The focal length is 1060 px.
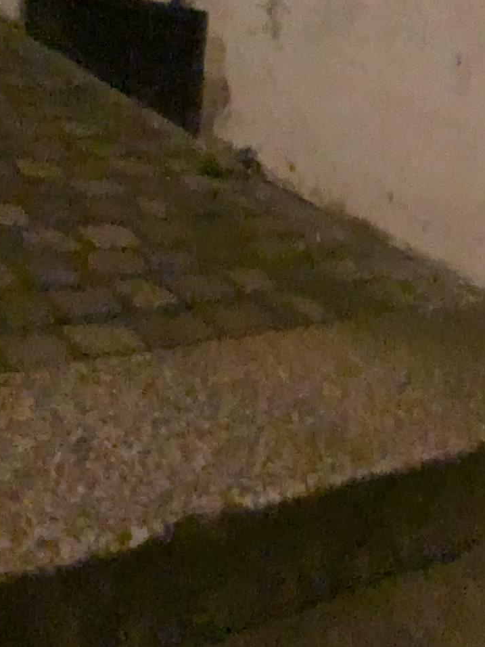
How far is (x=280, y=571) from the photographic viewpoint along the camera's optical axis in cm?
116

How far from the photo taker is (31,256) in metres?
1.60

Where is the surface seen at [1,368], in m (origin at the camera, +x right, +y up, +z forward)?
(-0.29, -0.05, 1.30)

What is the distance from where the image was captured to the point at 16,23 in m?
2.94

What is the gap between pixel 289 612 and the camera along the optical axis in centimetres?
119

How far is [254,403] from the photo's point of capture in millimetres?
1297

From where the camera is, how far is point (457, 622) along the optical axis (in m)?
1.21

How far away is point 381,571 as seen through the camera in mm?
1257

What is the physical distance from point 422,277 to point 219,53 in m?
0.77

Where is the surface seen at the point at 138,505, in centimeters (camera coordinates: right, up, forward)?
(-10, -18, 107)

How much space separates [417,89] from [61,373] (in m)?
0.85

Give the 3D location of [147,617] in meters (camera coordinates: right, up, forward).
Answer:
(-0.10, -0.30, 1.08)

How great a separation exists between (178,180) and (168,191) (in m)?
0.07

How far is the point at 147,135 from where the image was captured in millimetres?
2265

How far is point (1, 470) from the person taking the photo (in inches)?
43.2
